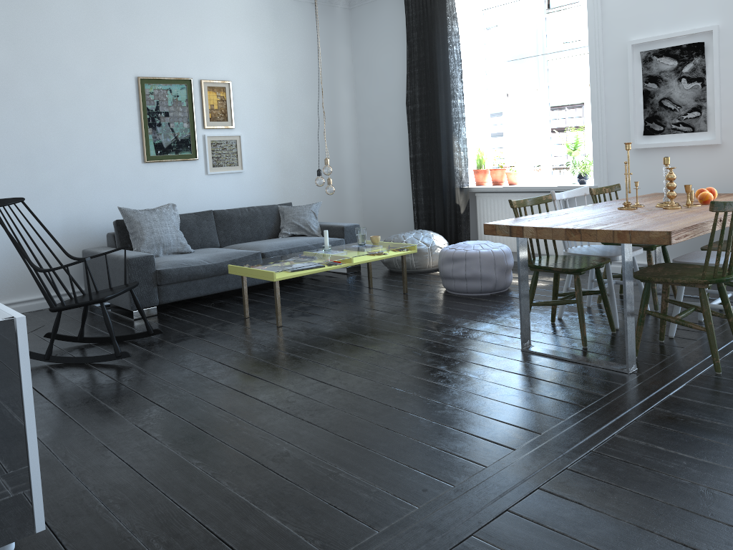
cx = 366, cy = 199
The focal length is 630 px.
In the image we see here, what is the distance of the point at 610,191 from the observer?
464 centimetres

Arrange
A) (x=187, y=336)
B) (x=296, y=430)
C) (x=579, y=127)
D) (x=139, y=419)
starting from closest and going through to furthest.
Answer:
(x=296, y=430), (x=139, y=419), (x=187, y=336), (x=579, y=127)

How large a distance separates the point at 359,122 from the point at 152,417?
537 cm

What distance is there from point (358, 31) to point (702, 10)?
3.95m

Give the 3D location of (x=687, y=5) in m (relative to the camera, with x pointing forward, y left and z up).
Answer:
(4.88, -2.49, 1.51)

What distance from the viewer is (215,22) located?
6.52 metres

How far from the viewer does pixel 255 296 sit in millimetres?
5440

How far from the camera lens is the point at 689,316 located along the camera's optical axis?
3.99 meters

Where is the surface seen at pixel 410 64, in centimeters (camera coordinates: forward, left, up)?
(691, -48, 148)

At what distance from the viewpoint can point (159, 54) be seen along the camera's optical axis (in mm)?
6120

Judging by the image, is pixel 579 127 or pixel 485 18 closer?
pixel 579 127

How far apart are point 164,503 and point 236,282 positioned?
332 cm

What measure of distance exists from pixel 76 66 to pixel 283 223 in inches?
94.7

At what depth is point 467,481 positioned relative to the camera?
213 centimetres

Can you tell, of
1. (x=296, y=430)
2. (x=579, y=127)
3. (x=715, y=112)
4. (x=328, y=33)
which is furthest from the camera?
(x=328, y=33)

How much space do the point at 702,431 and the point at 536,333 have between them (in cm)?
145

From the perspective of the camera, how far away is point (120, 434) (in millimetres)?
2701

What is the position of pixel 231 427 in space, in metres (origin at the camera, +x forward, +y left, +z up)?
(2.70, 0.58, -0.97)

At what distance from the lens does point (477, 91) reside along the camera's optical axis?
6.97 m

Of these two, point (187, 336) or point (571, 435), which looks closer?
point (571, 435)

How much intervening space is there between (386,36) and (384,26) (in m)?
0.13

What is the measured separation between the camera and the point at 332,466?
2.30 m
